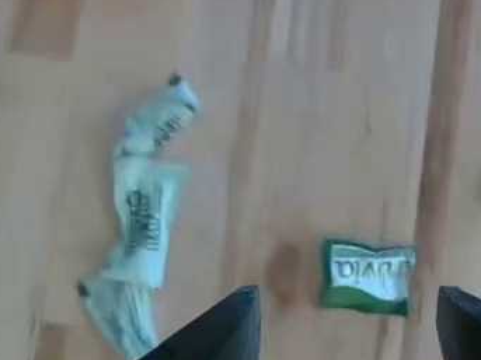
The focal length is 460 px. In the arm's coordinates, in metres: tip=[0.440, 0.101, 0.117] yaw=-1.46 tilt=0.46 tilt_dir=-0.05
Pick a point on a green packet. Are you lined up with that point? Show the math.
Green packet: at (368, 271)
Going straight down, the gripper lands at: (312, 284)
Error right in the image ≈ 0.028 m
Error up in the image ≈ 0.006 m
Image right, in the arm's axes = (cos(yaw), sin(yaw)) = (cos(-1.46), sin(-1.46)) = (0.111, -0.994)
Image up, in the arm's axes = (-sin(yaw), cos(yaw)) = (0.994, 0.111)
Move = error right * image right + error up * image up = 0.028 * (0.111, -0.994) + 0.006 * (0.994, 0.111) = (0.009, -0.027) m
New position = tip + move = (0.440, 0.101) + (0.009, -0.027) = (0.449, 0.074) m
Length of the move = sqrt(0.009^2 + (-0.027)^2) = 0.028 m
Lined up (within 0.02 m)? 0.028 >= 0.02, so no
